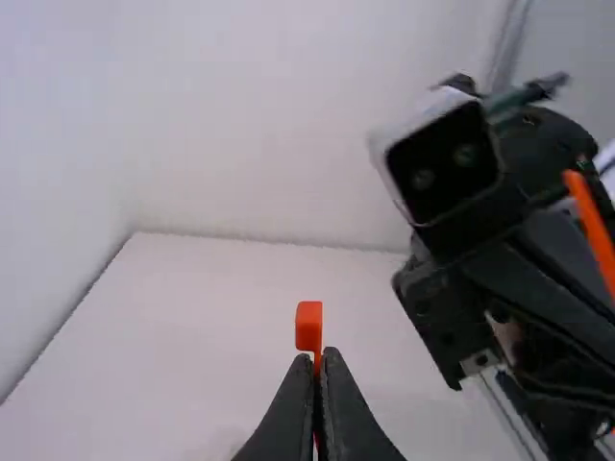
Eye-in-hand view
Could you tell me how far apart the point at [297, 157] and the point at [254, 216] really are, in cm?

18.2 centimeters

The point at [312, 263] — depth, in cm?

89.4 centimeters

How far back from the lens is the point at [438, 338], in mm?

169 millimeters

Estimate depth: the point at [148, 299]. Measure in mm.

682 millimeters

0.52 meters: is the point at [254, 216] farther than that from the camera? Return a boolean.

true

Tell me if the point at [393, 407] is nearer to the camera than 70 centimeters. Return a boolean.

true

